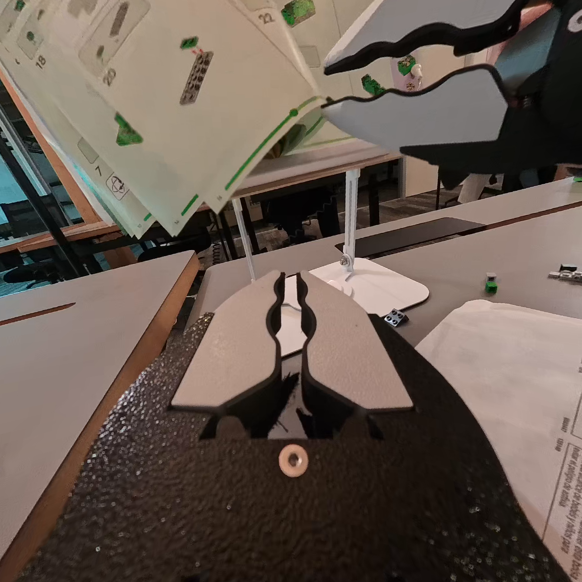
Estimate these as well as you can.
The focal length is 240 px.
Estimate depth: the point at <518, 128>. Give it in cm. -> 10.3 centimeters
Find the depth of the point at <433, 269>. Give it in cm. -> 33.8 centimeters
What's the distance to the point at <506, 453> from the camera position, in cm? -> 11.8 centimeters
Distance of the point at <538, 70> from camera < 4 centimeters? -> No
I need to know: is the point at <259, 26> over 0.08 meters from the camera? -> Yes
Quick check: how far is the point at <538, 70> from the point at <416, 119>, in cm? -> 4.2 centimeters
